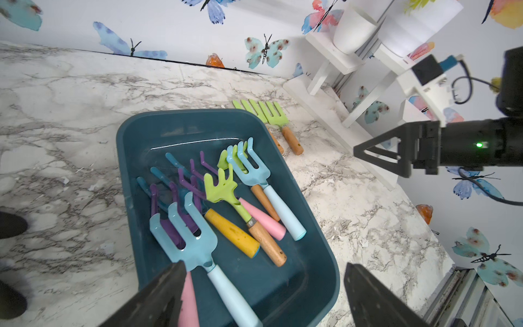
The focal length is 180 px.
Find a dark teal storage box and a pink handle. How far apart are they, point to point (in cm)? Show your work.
Dark teal storage box: pixel (291, 293), depth ~ 29.8 cm
Pink handle: pixel (276, 229), depth ~ 32.6 cm
Offset in the image plane ~ 9.1 cm
Depth offset = 32.6 - 29.8 = 2.8 cm
Straight-line distance = sqrt(offset in the image plane**2 + depth offset**2) = sqrt(9.1**2 + 2.8**2) = 9.5 cm
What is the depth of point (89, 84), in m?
0.349
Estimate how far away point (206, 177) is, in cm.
28.6
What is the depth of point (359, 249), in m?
0.406
